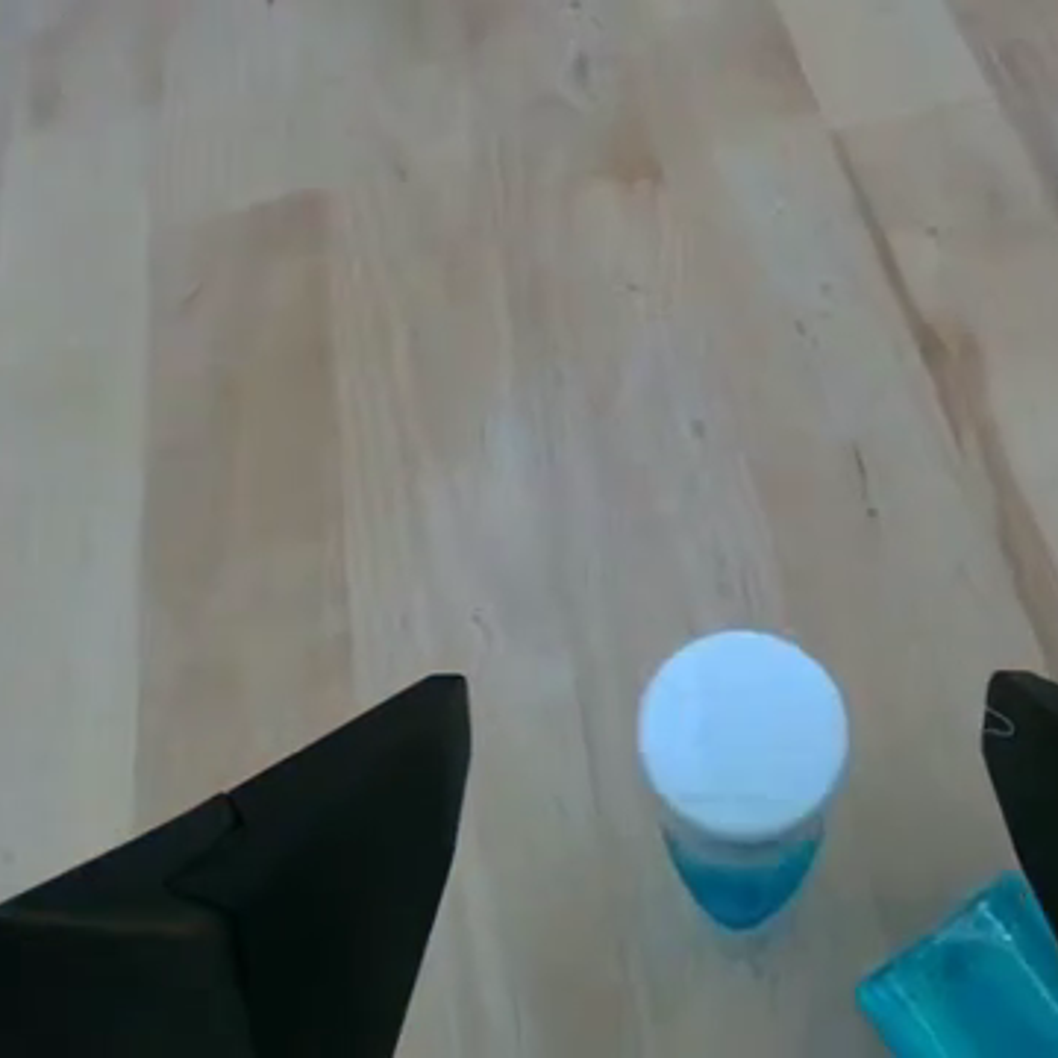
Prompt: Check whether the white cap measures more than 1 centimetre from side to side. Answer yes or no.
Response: yes

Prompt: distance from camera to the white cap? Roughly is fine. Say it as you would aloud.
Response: ten centimetres

